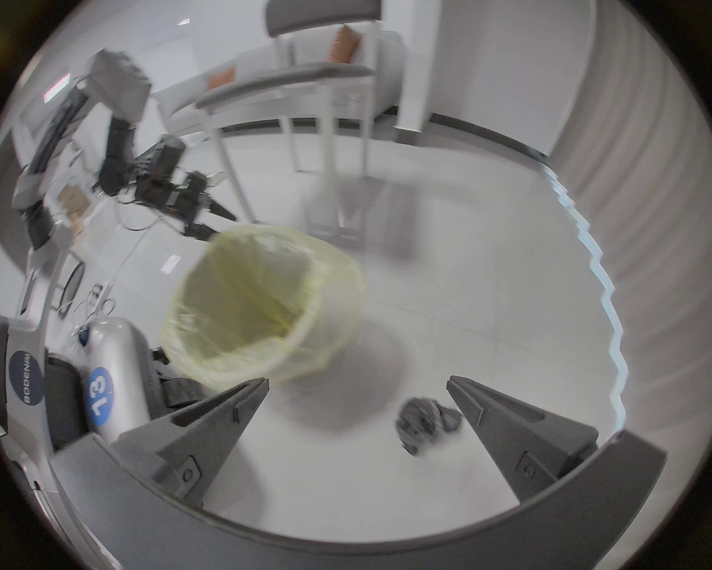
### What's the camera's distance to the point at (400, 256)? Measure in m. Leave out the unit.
0.544

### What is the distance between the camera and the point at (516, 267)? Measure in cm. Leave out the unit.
53.0

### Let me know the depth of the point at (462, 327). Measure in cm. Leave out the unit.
43.7

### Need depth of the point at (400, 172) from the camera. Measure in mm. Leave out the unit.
795

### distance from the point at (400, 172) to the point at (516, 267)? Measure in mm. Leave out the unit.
626

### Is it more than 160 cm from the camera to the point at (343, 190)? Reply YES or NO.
NO

